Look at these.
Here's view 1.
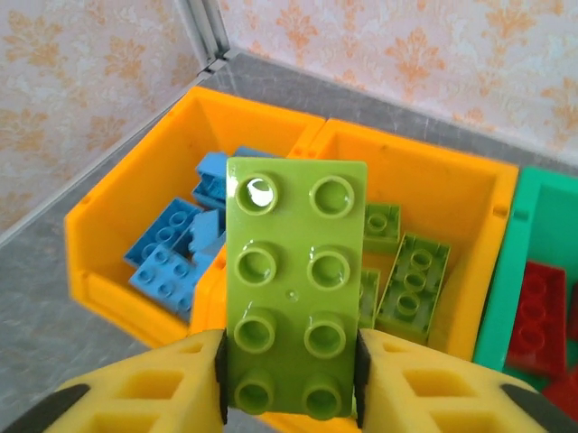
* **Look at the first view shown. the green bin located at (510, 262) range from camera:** 16.7 cm
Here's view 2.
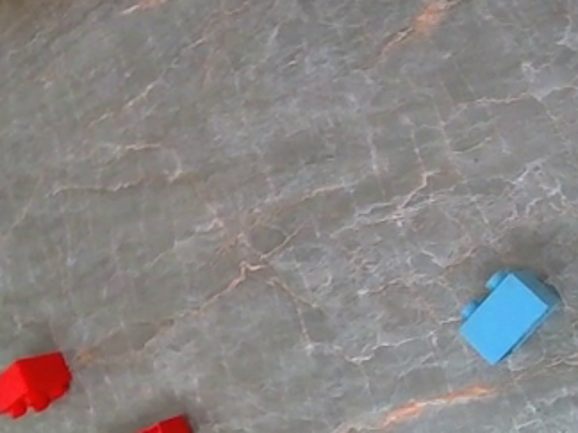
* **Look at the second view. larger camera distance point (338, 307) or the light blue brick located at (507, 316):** Point (338, 307)
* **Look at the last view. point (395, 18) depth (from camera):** 32.1 cm
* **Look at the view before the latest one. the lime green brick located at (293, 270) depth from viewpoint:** 8.3 cm
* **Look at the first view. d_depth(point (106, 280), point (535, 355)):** 4.4 cm
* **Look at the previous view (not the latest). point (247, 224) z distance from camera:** 8.3 cm
